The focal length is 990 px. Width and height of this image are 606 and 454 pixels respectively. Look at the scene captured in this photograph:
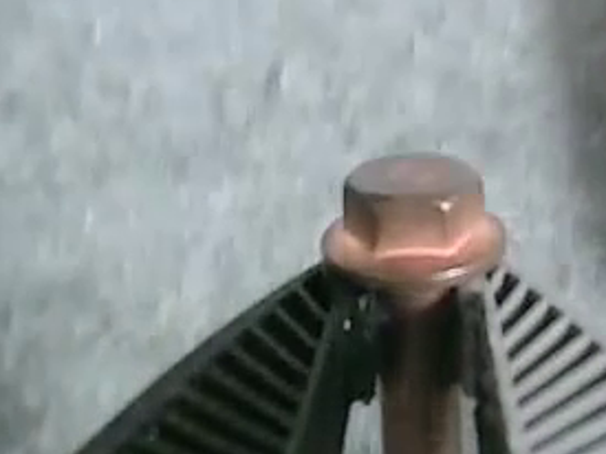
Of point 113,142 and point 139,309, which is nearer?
point 139,309

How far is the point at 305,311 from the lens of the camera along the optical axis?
117 mm

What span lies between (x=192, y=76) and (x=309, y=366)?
0.617ft

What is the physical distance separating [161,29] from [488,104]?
0.320ft

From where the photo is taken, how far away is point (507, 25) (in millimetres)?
304

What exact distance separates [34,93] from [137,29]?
0.035 m

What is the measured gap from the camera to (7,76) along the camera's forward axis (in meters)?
0.281

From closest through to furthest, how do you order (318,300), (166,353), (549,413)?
(549,413), (318,300), (166,353)

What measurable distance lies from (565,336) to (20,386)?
157 millimetres

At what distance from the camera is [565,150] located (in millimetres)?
278

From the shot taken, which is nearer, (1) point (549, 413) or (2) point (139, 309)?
(1) point (549, 413)

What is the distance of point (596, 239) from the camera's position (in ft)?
0.859

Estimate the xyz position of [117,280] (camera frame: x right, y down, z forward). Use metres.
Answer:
(-0.043, 0.012, 0.249)

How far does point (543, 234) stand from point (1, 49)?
157mm

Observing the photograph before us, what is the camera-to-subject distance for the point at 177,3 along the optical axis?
0.300 meters

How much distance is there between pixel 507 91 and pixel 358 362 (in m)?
0.190

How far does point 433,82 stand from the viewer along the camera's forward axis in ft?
0.949

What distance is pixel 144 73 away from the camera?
0.933 ft

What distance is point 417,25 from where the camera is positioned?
0.302m

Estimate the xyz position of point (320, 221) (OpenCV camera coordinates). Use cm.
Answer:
(0.5, -0.1, 26.1)

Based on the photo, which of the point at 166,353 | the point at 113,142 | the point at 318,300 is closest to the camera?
the point at 318,300

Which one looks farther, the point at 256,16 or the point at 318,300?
the point at 256,16

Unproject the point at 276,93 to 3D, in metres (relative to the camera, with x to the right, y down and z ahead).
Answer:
(-0.008, -0.038, 0.283)
